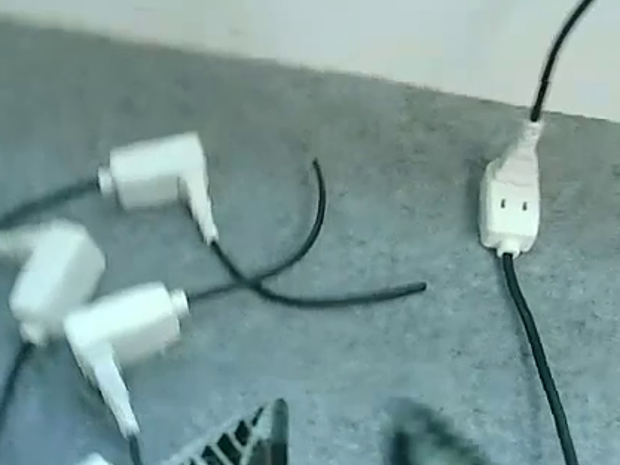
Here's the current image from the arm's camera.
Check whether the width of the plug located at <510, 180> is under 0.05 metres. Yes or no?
Yes.

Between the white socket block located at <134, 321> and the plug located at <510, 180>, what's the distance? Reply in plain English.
Around 0.223 metres, point to point.

